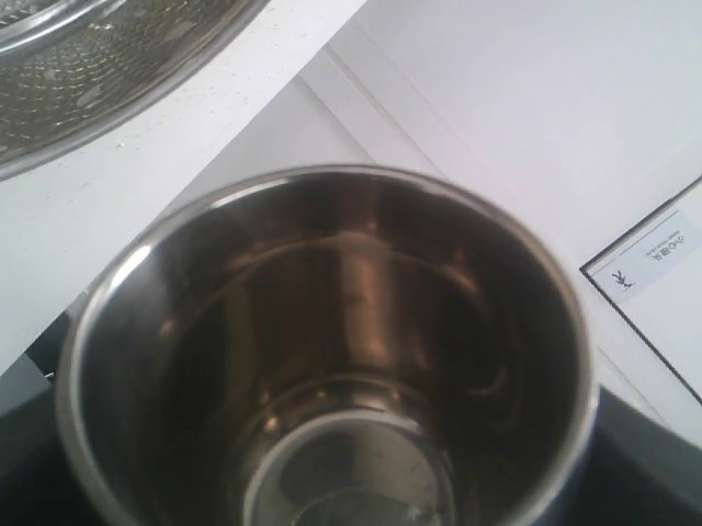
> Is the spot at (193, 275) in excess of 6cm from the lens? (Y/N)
Y.
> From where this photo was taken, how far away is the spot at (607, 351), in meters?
0.829
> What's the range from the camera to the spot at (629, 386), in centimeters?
82.5
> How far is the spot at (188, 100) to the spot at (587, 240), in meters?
0.677
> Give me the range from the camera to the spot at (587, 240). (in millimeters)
827
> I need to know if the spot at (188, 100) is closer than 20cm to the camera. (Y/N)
N.
